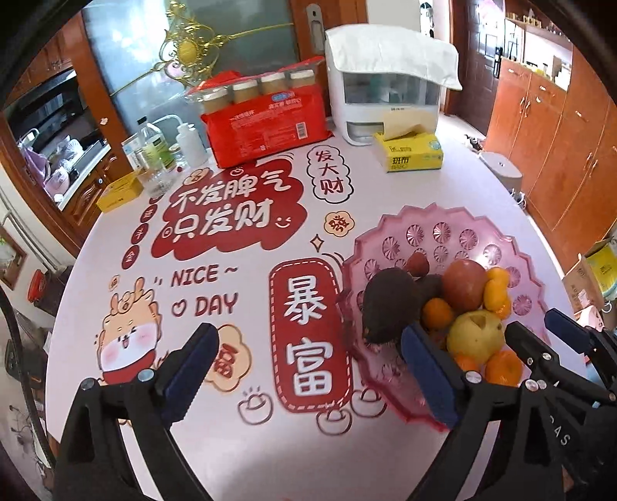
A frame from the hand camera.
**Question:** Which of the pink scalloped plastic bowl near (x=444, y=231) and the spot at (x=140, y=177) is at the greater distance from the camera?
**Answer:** The spot at (x=140, y=177).

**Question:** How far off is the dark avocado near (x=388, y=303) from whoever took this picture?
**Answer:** 20.6 cm.

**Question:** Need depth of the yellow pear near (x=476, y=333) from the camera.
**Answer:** 18.9 cm.

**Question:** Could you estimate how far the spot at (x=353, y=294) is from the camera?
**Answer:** 23.8 cm.

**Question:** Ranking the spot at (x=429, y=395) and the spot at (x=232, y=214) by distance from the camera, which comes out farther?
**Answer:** The spot at (x=232, y=214).

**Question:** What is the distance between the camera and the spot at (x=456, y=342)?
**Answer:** 20.3 cm.

